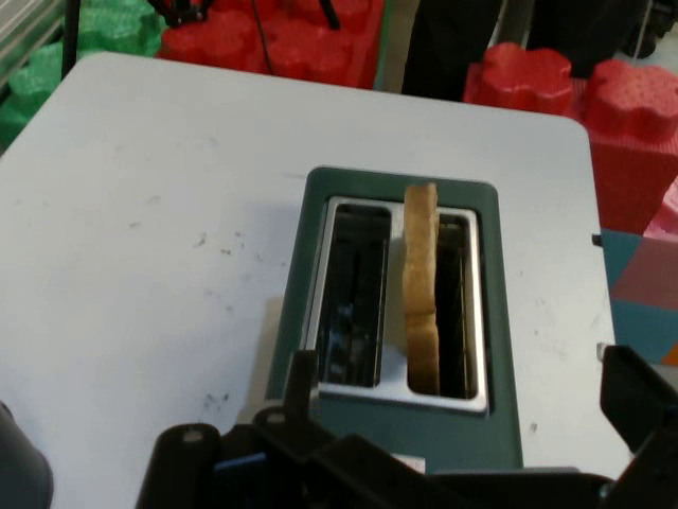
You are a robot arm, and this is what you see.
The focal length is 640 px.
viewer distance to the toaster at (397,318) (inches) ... 13.5
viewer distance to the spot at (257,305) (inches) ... 21.3
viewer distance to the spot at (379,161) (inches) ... 26.5
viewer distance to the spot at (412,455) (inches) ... 11.6
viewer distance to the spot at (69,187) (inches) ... 24.5
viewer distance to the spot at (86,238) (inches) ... 22.9
